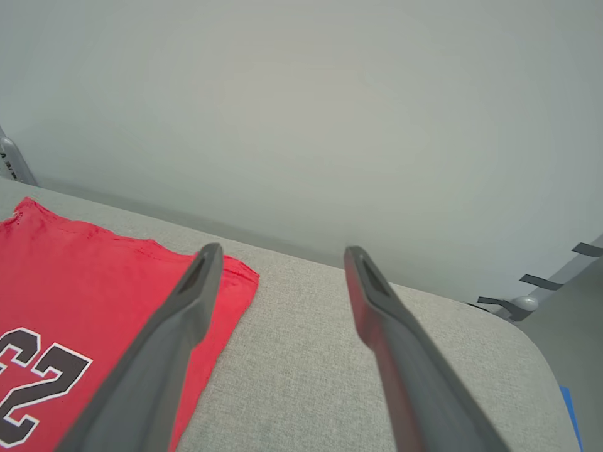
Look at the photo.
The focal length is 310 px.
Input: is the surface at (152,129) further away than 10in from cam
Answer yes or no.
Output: Yes
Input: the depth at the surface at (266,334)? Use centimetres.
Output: Approx. 31.7cm
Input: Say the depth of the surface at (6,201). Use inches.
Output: Approx. 14.9in
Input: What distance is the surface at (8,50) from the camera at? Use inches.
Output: Approx. 19.3in
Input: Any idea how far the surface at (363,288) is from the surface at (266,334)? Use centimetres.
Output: Approx. 25.3cm
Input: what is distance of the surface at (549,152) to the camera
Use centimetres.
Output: Approx. 40.8cm
